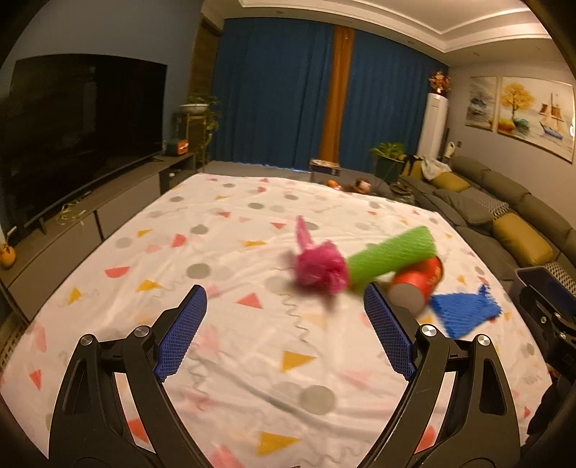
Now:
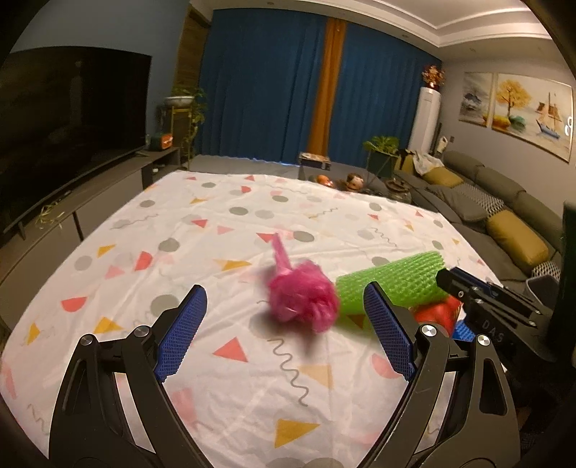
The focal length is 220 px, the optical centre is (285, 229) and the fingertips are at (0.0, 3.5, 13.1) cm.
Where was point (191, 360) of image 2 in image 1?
[218, 306]
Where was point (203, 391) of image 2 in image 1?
[226, 328]
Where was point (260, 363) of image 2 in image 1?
[272, 310]
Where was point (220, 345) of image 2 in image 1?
[241, 297]
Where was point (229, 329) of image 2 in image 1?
[248, 286]
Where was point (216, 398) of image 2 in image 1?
[236, 333]
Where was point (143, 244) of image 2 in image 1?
[176, 229]
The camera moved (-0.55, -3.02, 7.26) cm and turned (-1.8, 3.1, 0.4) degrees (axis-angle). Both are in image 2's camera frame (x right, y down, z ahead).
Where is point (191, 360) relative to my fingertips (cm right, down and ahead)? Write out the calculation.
Same point in image 1: (218, 306)
Lens distortion: too large to triangulate
Depth by eye ≈ 14.6 cm
Right of the camera ≈ -7.8 cm
Down from the camera ≈ 10.8 cm
From the fingertips = (right, down, depth) − fingertips = (-7.8, 10.8, 14.6) − (0.0, 3.5, 13.1) = (-7.8, 7.3, 1.5) cm
Is that point where the fingertips would close? no
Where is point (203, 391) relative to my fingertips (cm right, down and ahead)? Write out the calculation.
Same point in image 1: (226, 328)
Lens distortion: too large to triangulate
Depth by eye ≈ 12.5 cm
Right of the camera ≈ -6.3 cm
Down from the camera ≈ 12.4 cm
From the fingertips = (right, down, depth) − fingertips = (-6.3, 12.4, 12.5) − (0.0, 3.5, 13.1) = (-6.3, 8.9, -0.6) cm
Is that point where the fingertips would close? no
